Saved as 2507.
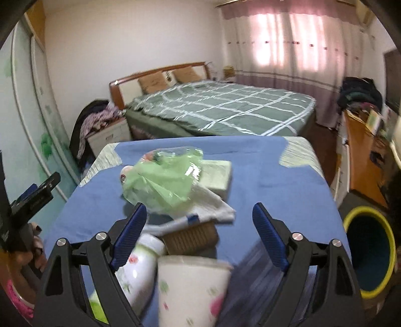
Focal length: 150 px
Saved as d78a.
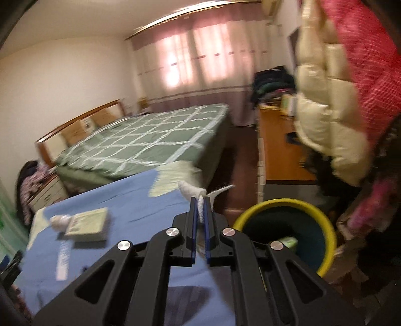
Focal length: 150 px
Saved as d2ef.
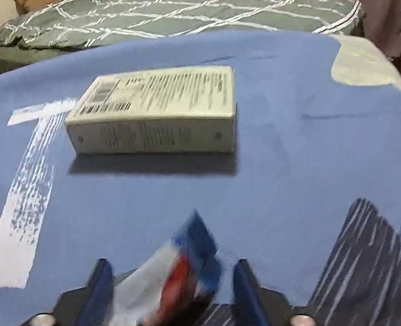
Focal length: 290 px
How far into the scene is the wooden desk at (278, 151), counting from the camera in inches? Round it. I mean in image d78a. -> 31 in.
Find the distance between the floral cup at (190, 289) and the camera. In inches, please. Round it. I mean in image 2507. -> 4 in.
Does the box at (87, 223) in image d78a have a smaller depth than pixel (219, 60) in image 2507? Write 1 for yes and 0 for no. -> 1
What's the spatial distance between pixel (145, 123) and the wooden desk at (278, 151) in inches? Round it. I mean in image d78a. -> 69 in.
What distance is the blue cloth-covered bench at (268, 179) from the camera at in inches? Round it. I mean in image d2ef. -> 7 in.
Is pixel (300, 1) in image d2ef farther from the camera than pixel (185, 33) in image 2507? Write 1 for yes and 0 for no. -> 0
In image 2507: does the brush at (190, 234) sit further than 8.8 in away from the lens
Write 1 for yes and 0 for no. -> 0
